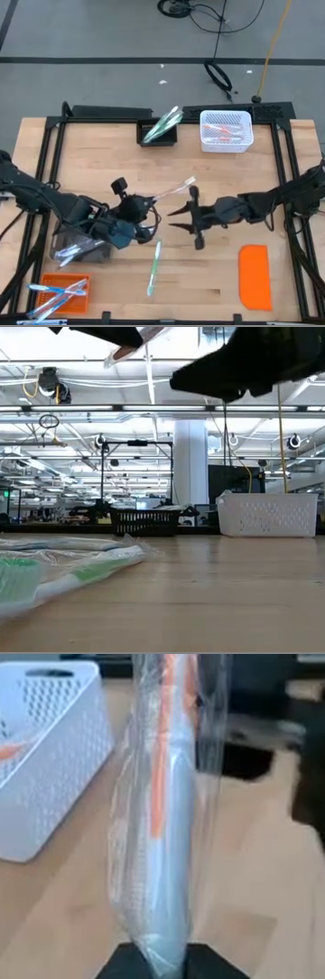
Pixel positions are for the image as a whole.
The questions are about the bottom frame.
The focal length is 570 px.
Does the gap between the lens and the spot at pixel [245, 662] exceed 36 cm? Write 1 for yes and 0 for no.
0

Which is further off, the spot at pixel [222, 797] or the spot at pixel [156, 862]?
The spot at pixel [222, 797] lies farther out.

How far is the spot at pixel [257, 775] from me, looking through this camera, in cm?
23.1 cm, roughly.

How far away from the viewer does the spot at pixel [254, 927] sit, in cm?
About 38.8 cm from the camera.

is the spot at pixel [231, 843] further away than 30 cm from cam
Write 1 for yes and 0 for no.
1

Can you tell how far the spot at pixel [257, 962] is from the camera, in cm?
Maybe 36.8 cm.

